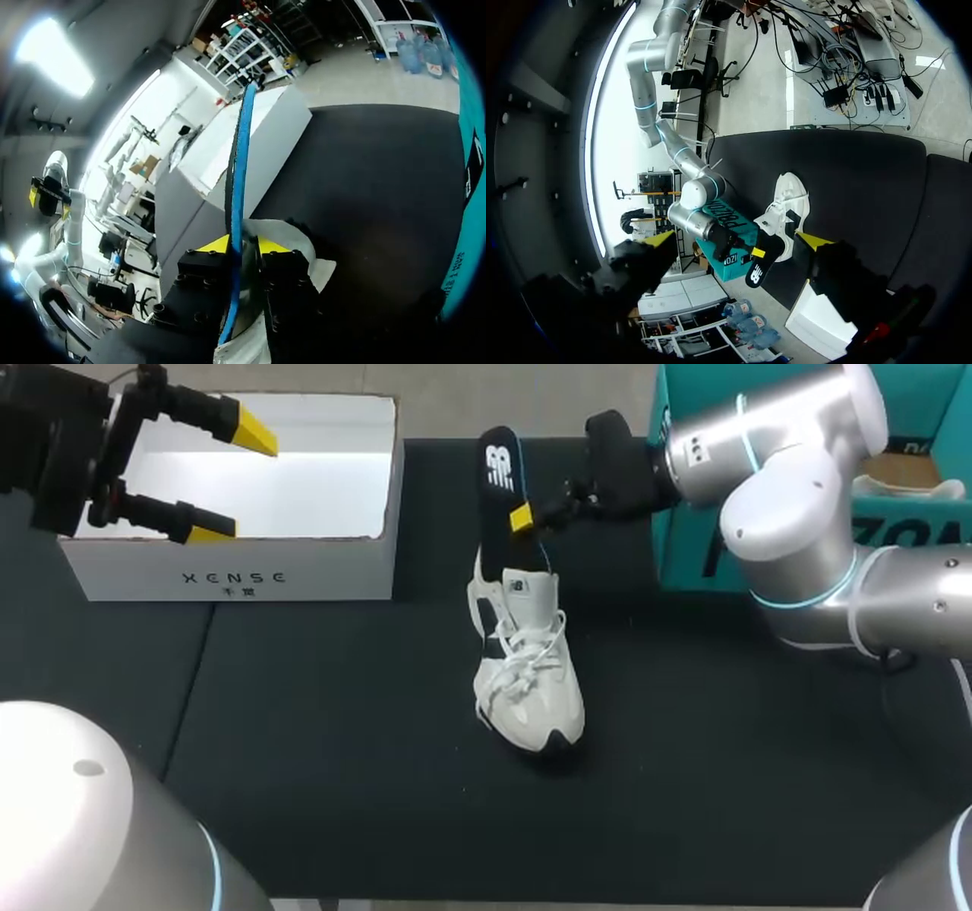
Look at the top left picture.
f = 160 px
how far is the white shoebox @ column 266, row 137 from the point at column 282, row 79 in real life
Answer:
About 3.57 m
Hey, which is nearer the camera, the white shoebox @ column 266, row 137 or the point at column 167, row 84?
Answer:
The white shoebox @ column 266, row 137
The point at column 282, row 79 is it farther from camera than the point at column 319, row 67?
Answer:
Yes
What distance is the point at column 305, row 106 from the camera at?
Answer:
About 0.32 m
